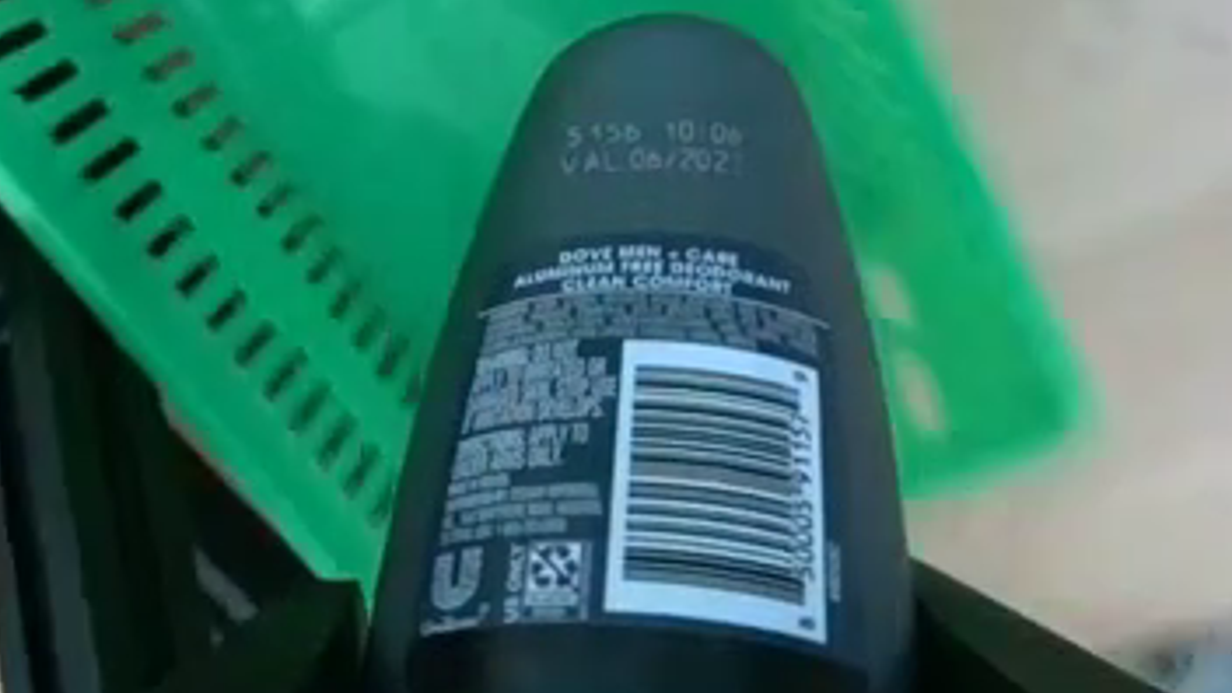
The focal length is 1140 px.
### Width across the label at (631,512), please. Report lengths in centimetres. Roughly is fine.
3 cm

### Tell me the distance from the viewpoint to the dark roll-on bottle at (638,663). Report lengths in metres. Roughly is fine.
0.07 m

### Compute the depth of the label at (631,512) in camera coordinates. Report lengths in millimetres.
77 mm

